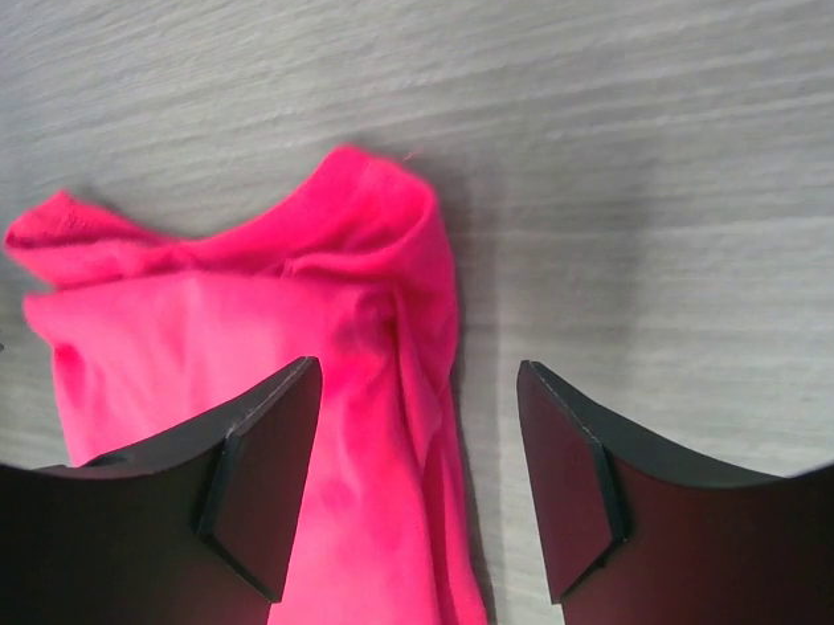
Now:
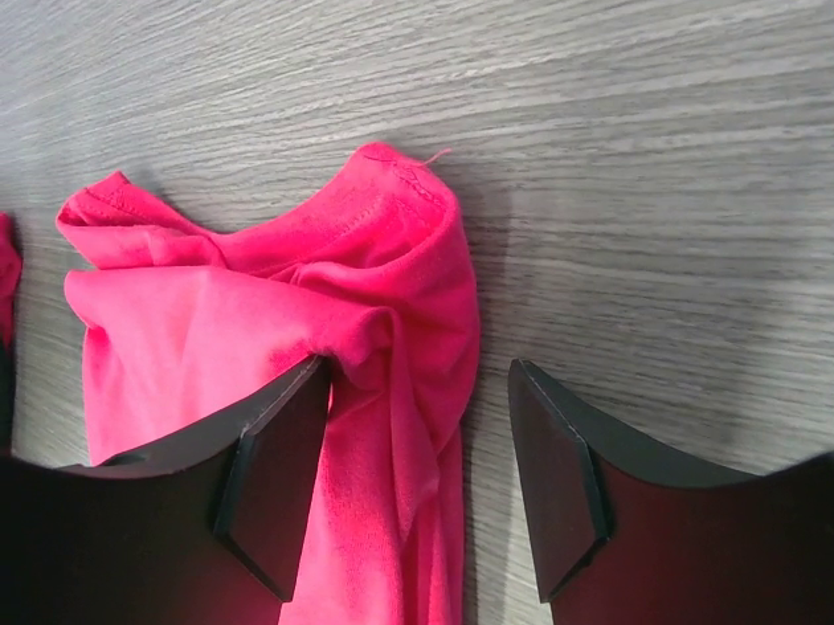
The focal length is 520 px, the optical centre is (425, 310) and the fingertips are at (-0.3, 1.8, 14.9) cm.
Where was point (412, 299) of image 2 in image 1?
[408, 276]
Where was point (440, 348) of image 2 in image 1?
[432, 314]
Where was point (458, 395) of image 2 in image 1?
[447, 350]
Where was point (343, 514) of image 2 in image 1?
[368, 464]
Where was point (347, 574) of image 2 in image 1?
[378, 513]
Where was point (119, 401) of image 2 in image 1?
[104, 412]
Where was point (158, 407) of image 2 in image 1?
[156, 408]
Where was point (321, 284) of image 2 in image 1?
[318, 273]
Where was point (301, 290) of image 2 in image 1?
[302, 280]
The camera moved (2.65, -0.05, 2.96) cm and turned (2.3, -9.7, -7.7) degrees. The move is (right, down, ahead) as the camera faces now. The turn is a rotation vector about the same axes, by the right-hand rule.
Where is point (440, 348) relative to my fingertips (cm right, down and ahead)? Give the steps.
Match in image 1: (432, 314)
Lens distortion: small
Corrected for the turn = (432, 314) rotated by (-2.3, 9.7, 7.7) degrees = (519, 342)
Disparity in x = 519 − 440 = 79 px
Pixels from centre = 519 − 425 = 94 px
Depth = (focal length × move right − pixels from centre × move ahead) ÷ disparity = (520 × 2.65 − 94 × 2.96) ÷ 79 = (1378 − 278.24) ÷ 79 = 1099.76 ÷ 79 = 13.9 cm
Right of the camera = (x − centre x) × depth ÷ focal length = (440 − 425) × 13.9 ÷ 520 = 0.4 cm
Down from the camera = (y − centre y) × depth ÷ focal length = (348 − 310) × 13.9 ÷ 520 = 1.0 cm
From the fingertips = (right, down, depth) − fingertips = (0.4, 1.0, 13.9) − (-0.3, 1.8, 14.9) = (0.7, -0.8, -1.0) cm
Would the fingertips close on that exact spot? maybe
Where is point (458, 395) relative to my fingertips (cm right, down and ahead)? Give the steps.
Match in image 1: (447, 350)
Lens distortion: small
Corrected for the turn = (447, 350) rotated by (-2.3, 9.7, 7.7) degrees = (530, 381)
Disparity in x = 530 − 458 = 72 px
Pixels from centre = 530 − 425 = 105 px
Depth = (focal length × move right − pixels from centre × move ahead) ÷ disparity = (520 × 2.65 − 105 × 2.96) ÷ 72 = (1378 − 310.8) ÷ 72 = 1067.2 ÷ 72 = 14.8 cm
Right of the camera = (x − centre x) × depth ÷ focal length = (458 − 425) × 14.8 ÷ 520 = 0.9 cm
Down from the camera = (y − centre y) × depth ÷ focal length = (395 − 310) × 14.8 ÷ 520 = 2.4 cm
From the fingertips = (right, down, depth) − fingertips = (0.9, 2.4, 14.8) − (-0.3, 1.8, 14.9) = (1.2, 0.6, -0.1) cm
Would the fingertips close on that exact spot? yes
